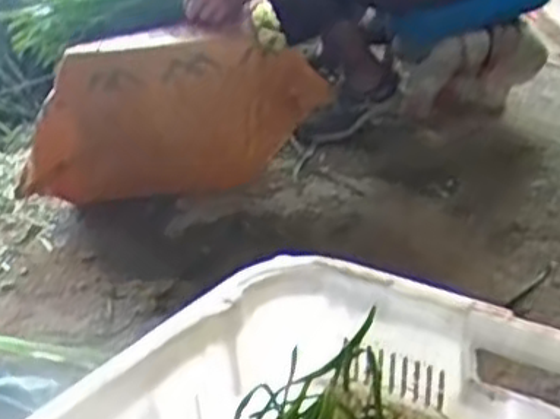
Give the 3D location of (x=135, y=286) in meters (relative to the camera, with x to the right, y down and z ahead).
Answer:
(-0.219, 0.117, 1.328)

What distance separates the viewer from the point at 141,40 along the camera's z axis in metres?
1.495

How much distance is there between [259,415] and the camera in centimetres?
72.7

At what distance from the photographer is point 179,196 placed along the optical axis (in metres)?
1.535

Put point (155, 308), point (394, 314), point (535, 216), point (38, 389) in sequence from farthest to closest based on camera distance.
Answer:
1. point (535, 216)
2. point (155, 308)
3. point (38, 389)
4. point (394, 314)

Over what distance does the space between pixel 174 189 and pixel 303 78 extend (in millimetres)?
303

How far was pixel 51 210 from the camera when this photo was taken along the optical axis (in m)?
1.564

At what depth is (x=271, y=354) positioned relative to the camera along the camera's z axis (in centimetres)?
73.5

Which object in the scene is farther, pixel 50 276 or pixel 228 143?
pixel 228 143

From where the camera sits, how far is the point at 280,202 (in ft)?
5.023

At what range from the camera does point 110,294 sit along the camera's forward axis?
1.324m

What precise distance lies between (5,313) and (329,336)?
734 mm

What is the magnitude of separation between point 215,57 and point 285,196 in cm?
27.6

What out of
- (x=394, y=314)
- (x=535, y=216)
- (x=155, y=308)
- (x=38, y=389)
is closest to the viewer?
(x=394, y=314)

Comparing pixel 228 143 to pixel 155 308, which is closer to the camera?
pixel 155 308

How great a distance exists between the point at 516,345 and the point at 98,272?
89.4cm

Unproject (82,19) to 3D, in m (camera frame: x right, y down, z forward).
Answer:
(-0.337, -0.325, 1.499)

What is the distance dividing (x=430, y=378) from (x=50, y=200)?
1039 mm

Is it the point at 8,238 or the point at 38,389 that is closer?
the point at 38,389

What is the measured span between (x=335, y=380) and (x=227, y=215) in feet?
2.464

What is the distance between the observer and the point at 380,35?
1791 mm

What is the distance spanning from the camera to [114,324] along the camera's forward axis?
1.253 meters

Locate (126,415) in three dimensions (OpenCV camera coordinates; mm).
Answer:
(-106, 142, 607)
